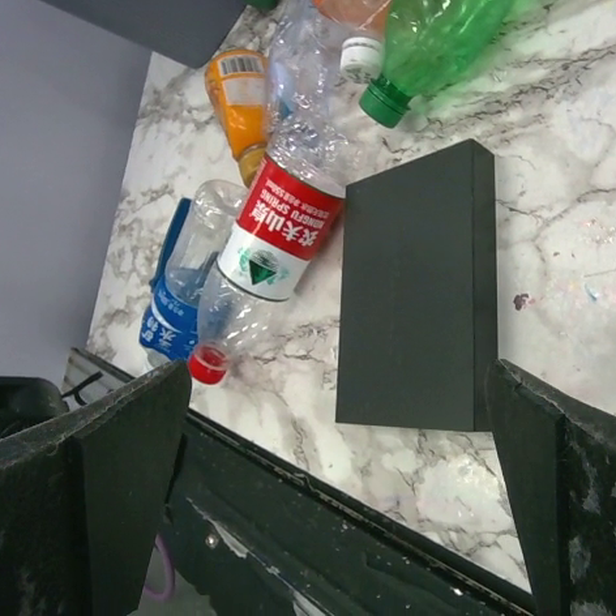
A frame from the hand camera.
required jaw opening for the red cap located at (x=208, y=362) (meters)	0.031
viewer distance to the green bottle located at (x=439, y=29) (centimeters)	28.5
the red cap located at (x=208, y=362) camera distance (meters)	0.415
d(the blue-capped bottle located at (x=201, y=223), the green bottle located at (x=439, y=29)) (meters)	0.226
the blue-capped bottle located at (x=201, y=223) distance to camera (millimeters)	405
